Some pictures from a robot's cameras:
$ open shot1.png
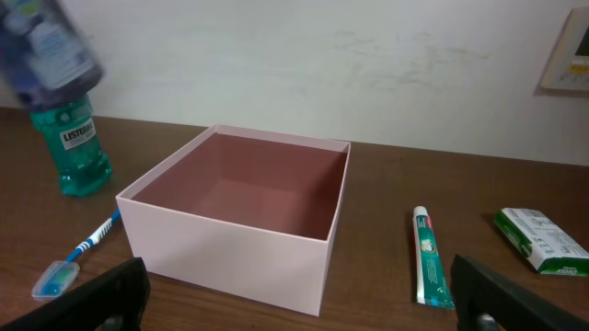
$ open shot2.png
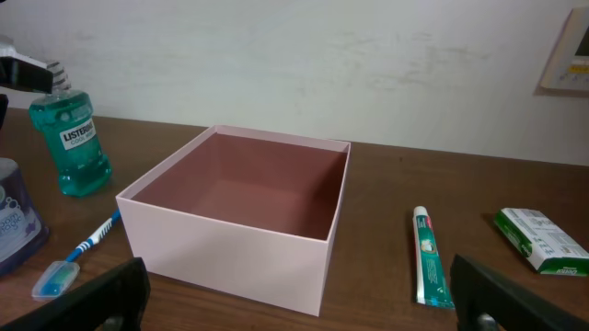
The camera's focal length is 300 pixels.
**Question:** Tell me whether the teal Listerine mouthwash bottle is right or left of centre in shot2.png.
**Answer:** left

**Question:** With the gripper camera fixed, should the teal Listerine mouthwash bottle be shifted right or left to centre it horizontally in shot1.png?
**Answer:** right

